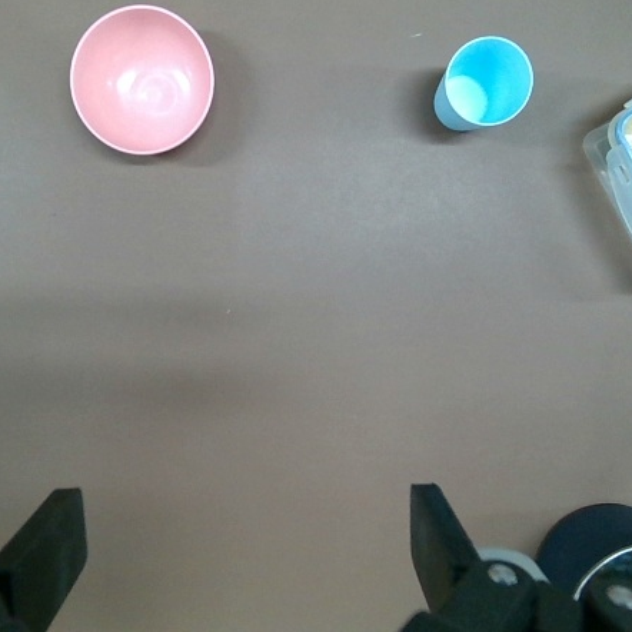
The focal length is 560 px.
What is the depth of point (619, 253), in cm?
56.9
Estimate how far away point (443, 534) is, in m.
0.120
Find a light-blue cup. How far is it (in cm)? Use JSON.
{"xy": [488, 82], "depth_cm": 53.3}
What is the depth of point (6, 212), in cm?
57.4
